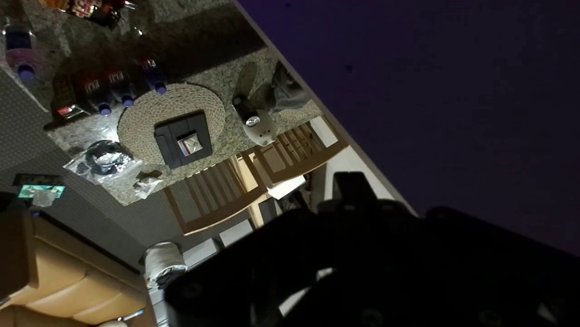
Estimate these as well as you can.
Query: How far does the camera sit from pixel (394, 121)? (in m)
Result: Roughly 0.289 metres.
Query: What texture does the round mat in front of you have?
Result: The round mat has a woven, braided-looking texture.
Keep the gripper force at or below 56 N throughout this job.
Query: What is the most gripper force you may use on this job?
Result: The most gripper force I may use is 56 N.
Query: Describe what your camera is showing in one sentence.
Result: A tilted view of a dim room shows a cluttered speckled counter with bottles and a round mat, wooden chairs beside it, a tan sofa beyond, and a black gripper in the foreground.
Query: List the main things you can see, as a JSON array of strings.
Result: ["countertop", "plastic bottles", "round placemat", "dark square object", "wooden chairs", "tan sofa", "lit screen", "black gripper"]
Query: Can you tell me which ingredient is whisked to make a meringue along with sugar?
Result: Egg whites
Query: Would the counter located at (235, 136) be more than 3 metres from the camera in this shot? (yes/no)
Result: No.
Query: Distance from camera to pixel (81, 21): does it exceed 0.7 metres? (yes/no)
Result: Yes.
